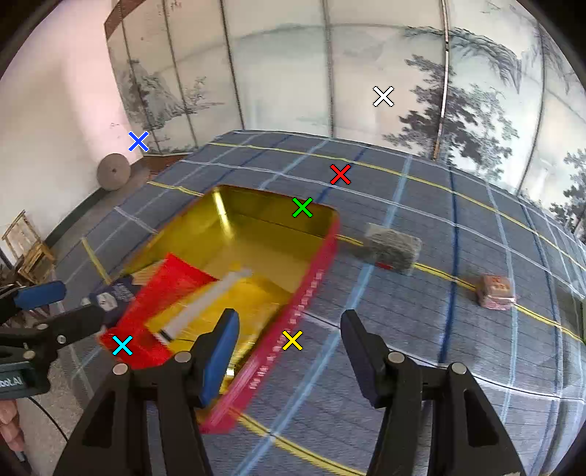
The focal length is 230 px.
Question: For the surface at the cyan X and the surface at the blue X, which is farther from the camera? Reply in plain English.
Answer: Seen from the camera, of the surface at the cyan X and the surface at the blue X the further one is the surface at the blue X.

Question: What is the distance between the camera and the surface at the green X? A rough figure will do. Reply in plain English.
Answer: The depth of the surface at the green X is 25 cm.

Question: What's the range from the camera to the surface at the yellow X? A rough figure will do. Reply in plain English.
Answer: From the viewpoint of this photo, the surface at the yellow X is 19 cm away.

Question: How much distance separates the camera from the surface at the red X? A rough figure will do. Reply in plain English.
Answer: The estimated depth of the surface at the red X from the camera is 38 cm.

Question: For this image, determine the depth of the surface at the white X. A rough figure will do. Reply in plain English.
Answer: In camera coordinates, the surface at the white X has a depth of 70 cm.

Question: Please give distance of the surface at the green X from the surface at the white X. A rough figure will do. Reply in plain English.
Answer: Measured in 3D, the distance from the surface at the green X to the surface at the white X is 83 cm.

